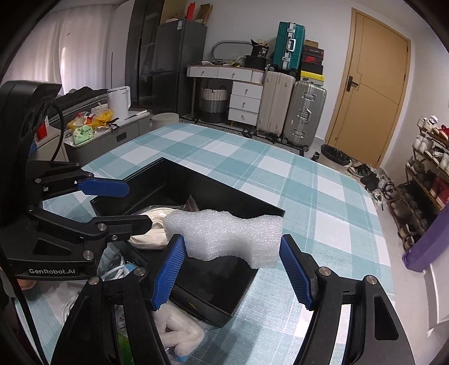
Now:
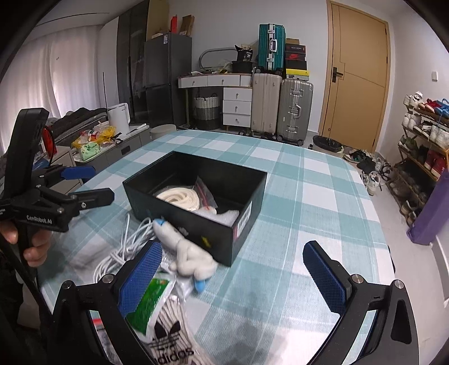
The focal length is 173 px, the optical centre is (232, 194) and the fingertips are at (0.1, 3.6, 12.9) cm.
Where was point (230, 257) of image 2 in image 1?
[222, 322]
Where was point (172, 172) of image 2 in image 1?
[161, 183]
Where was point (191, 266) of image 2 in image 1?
[171, 341]
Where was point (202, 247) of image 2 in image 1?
[188, 312]
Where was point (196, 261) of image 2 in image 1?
[178, 335]
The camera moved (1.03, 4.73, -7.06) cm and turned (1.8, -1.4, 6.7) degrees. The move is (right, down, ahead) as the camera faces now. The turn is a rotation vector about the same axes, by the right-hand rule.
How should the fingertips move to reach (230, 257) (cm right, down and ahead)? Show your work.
In image 1: (222, 322)
Lens distortion: too large to triangulate
Estimated depth ≈ 18.5 cm
Right of the camera ≈ -0.3 cm
Down from the camera ≈ 7.1 cm
Offset = (right, down, depth) - fingertips = (-0.3, 7.1, 18.5) - (0.1, 3.6, 12.9) = (-0.4, 3.5, 5.6) cm
Would closing now pinch that exact spot? no
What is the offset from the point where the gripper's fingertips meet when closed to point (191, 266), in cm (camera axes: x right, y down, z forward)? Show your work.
In image 1: (171, 341)
Lens distortion: too large to triangulate
Estimated depth ≈ 15.7 cm
Right of the camera ≈ -4.1 cm
Down from the camera ≈ 7.1 cm
Offset = (right, down, depth) - fingertips = (-4.1, 7.1, 15.7) - (0.1, 3.6, 12.9) = (-4.2, 3.5, 2.8) cm
Would closing now pinch that exact spot? no
